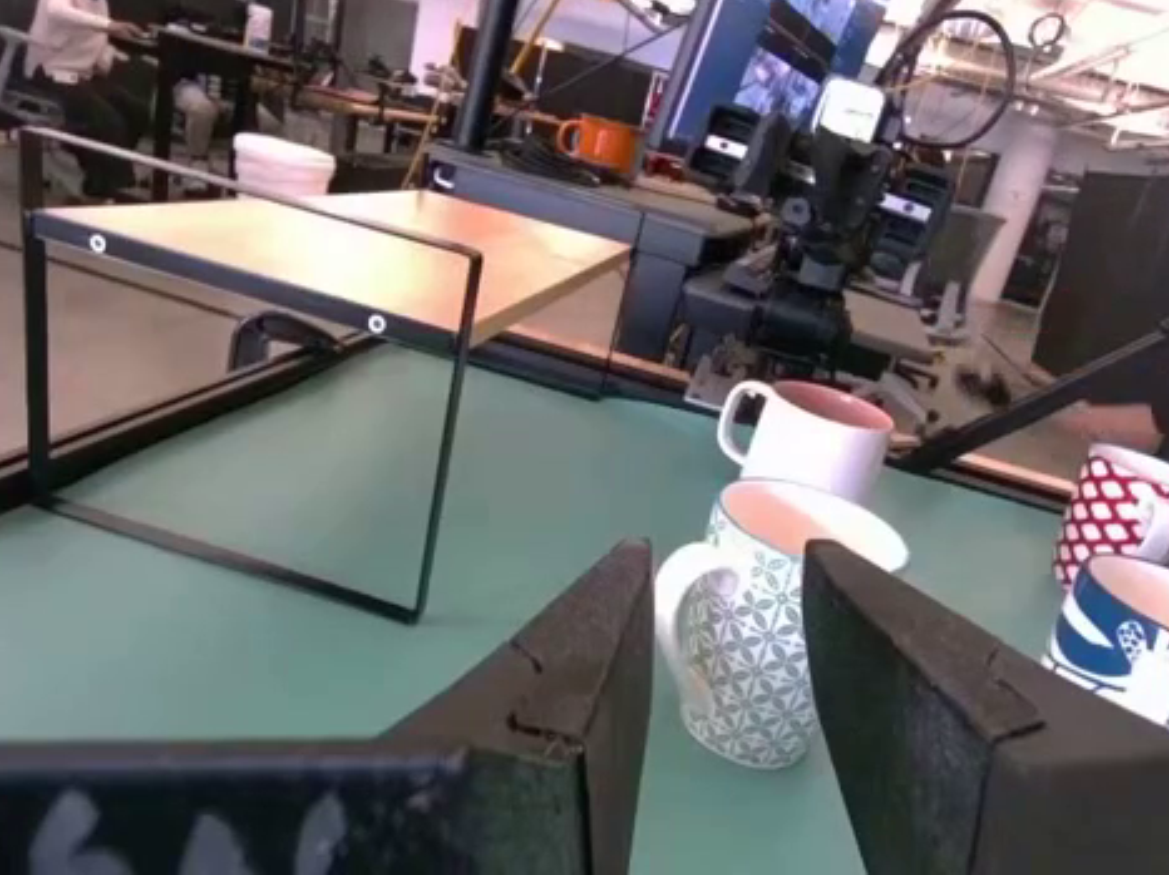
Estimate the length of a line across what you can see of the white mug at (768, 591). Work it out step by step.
Physical span: about 12.4 cm
Endpoints: (693, 735), (822, 491)
Span in the image = sqrt((822 - 693)^2 + (735 - 491)^2) = 276 px
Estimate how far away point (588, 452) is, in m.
0.630
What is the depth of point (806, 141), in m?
0.565
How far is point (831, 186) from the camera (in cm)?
52.6
